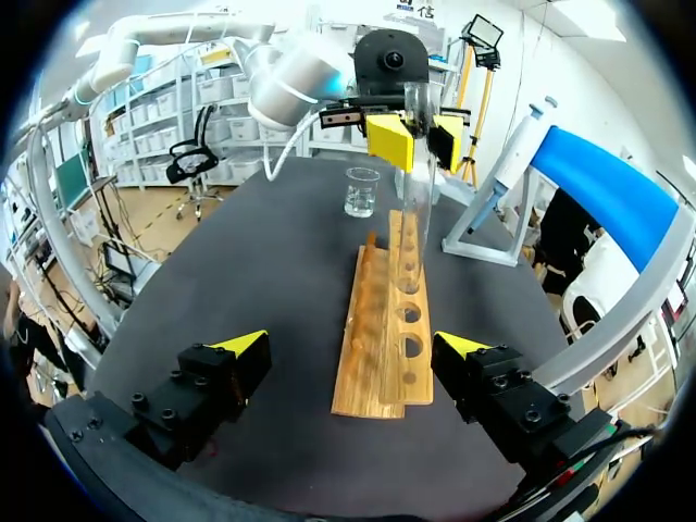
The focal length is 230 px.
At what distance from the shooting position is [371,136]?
12.5 cm

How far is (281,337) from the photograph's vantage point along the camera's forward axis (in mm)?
238

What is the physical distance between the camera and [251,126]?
163.5 cm

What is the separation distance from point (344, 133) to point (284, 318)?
70.26 inches

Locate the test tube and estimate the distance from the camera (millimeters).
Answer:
[412, 208], 150 millimeters

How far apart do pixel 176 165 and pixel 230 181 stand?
2.323ft

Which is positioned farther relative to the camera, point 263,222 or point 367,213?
point 367,213

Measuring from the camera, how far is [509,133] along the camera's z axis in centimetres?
173.0

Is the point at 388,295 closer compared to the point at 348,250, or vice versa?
the point at 388,295

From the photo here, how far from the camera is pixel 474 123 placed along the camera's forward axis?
1778 millimetres

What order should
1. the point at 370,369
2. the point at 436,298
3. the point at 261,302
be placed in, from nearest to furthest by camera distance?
the point at 370,369 < the point at 261,302 < the point at 436,298

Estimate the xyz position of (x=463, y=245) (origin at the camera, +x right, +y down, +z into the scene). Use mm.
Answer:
(203, -16, 383)

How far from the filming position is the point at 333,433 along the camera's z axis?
6.38 inches

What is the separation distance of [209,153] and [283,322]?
186.2cm

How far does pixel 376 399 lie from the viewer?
0.182m

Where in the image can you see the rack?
(375, 360)

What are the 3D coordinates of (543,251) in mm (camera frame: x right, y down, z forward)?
(1394, -16, 1246)

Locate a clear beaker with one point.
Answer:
[361,193]

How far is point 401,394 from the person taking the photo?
12.5 centimetres

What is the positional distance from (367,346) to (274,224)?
28.1 centimetres
